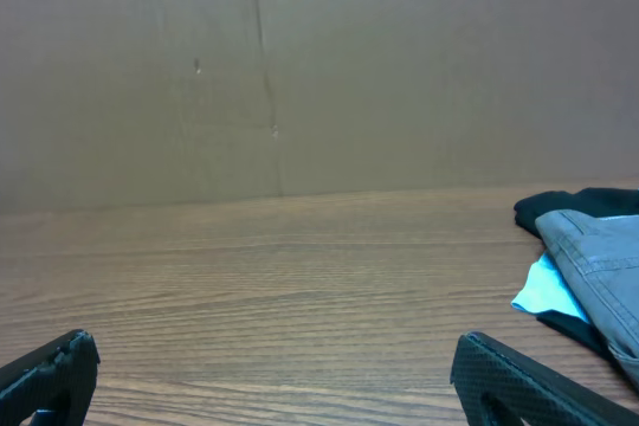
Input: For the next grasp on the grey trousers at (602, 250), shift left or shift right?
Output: In this image, the grey trousers at (602, 250) sits on the gripper's right.
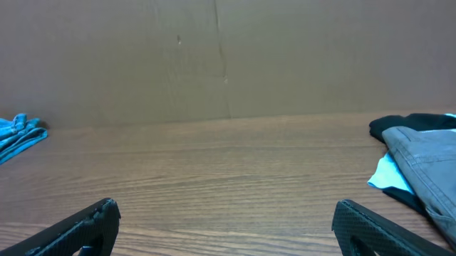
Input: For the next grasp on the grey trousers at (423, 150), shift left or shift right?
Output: In this image, the grey trousers at (423, 150) sits on the gripper's right.
